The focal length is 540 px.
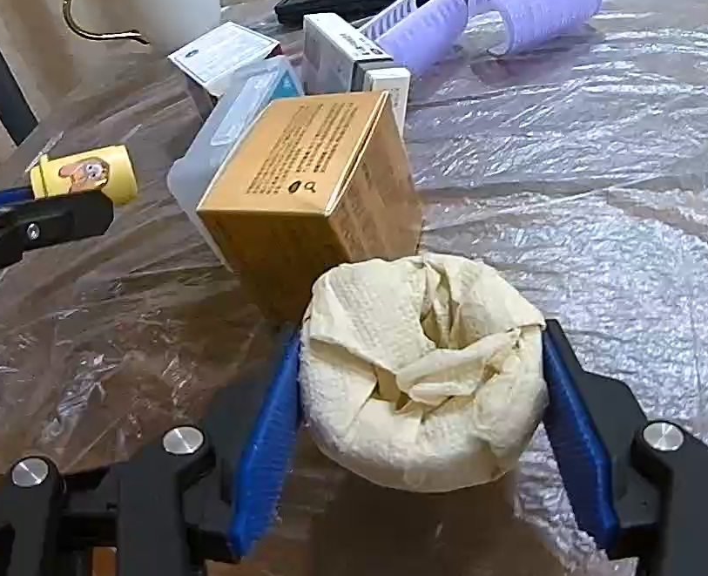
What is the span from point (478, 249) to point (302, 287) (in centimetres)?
6.5

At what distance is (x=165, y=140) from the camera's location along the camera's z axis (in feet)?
1.021

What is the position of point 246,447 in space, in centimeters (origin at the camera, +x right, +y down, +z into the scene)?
(-1.8, 2.6, 8.3)

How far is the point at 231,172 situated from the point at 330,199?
4.0 centimetres

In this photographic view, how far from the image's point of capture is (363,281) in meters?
0.120

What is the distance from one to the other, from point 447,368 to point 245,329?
10.9 centimetres

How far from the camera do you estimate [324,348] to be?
0.113m

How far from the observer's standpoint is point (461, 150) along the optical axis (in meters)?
0.224

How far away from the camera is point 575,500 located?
8.0 cm

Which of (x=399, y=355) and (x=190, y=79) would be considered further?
(x=190, y=79)

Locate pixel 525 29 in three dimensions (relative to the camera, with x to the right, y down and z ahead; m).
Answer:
(0.086, -0.132, 0.241)

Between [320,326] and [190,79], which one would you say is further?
[190,79]

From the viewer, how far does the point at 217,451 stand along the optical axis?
0.083 m

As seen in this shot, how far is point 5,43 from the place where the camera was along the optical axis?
3.366 ft

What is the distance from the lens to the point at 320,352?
11.3 centimetres

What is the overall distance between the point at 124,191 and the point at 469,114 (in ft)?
0.526

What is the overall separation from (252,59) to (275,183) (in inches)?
5.19

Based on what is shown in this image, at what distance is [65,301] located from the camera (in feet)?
0.788

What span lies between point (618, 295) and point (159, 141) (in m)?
0.276

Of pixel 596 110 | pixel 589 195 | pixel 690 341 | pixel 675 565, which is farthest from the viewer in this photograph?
pixel 596 110

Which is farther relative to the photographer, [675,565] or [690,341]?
[690,341]

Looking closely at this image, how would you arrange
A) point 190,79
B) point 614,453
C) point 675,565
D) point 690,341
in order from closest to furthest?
point 675,565, point 614,453, point 690,341, point 190,79

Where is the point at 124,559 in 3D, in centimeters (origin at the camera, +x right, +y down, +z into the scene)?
(-3.0, 3.6, 5.9)
